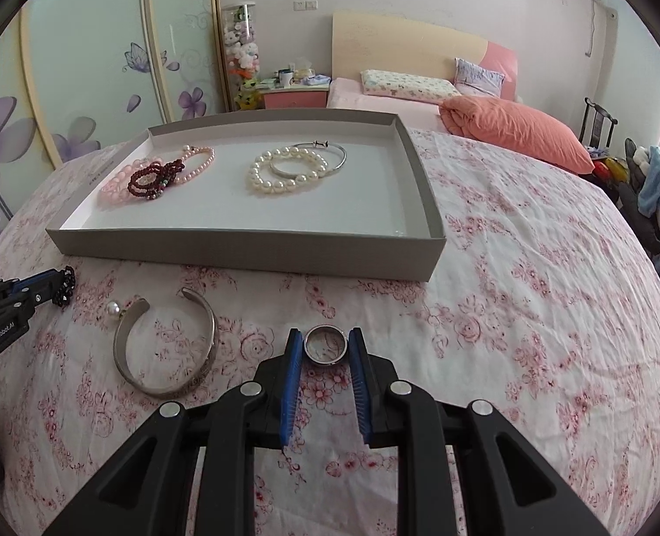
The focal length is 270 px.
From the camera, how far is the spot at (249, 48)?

140.9 centimeters

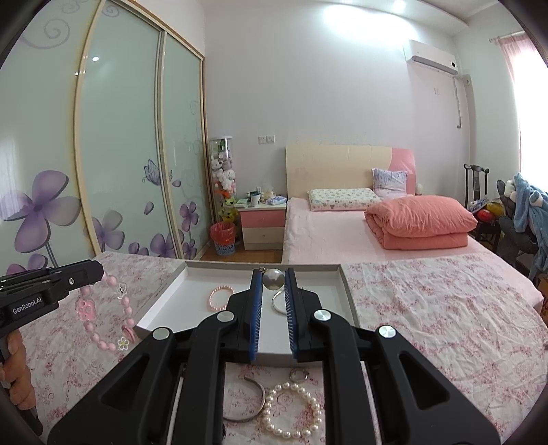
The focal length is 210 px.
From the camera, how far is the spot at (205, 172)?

225.8 centimeters

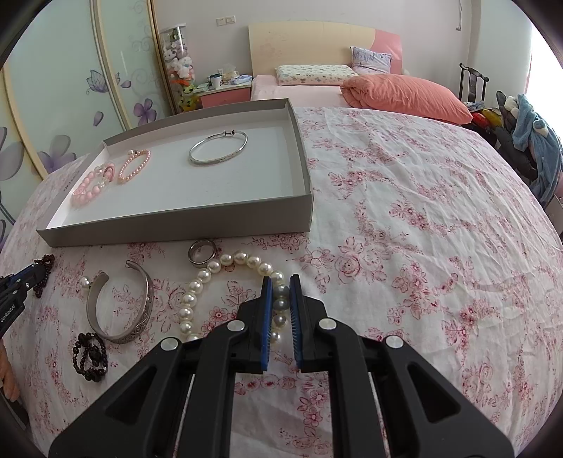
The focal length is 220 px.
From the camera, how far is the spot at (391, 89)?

80.2 centimeters

